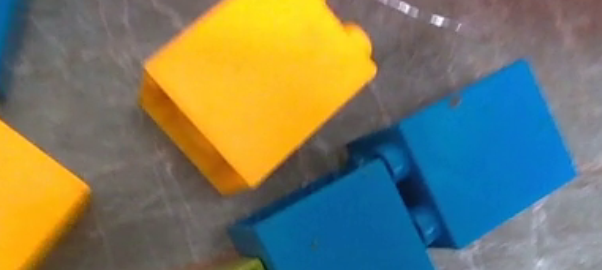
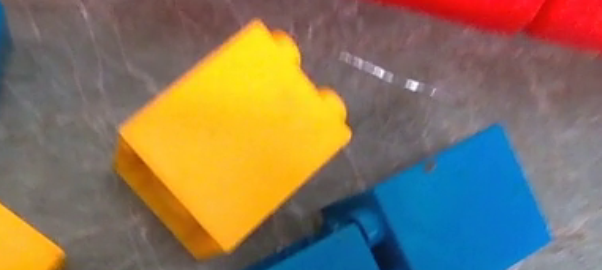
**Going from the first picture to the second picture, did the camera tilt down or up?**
up

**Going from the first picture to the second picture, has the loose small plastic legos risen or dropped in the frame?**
dropped

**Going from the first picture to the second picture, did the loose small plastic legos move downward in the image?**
yes

